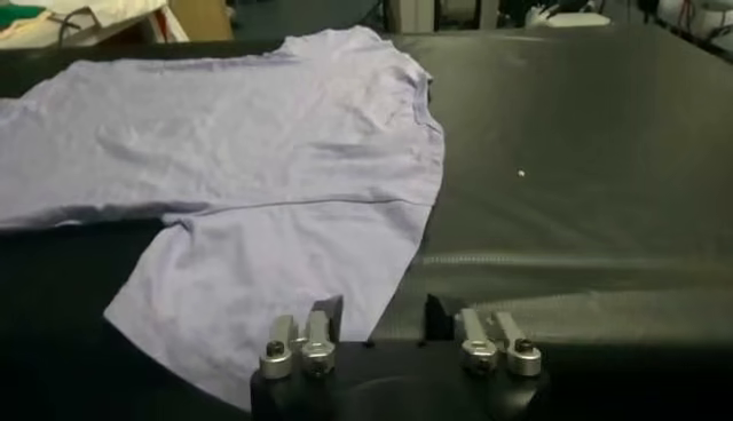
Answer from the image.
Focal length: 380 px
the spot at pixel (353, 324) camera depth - 23.6 centimeters.
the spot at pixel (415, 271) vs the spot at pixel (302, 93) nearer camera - The spot at pixel (415, 271).
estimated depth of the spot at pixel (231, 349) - 21.2 centimeters.
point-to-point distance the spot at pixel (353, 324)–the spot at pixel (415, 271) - 5.1 centimeters.
